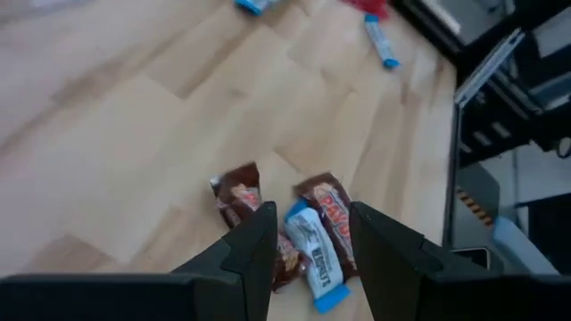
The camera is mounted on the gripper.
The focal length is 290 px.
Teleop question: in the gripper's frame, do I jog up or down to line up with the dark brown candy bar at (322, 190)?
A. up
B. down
B.
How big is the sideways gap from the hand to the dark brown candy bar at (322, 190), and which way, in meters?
0.020 m to the right
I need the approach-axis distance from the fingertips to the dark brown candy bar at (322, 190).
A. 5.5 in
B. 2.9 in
A.
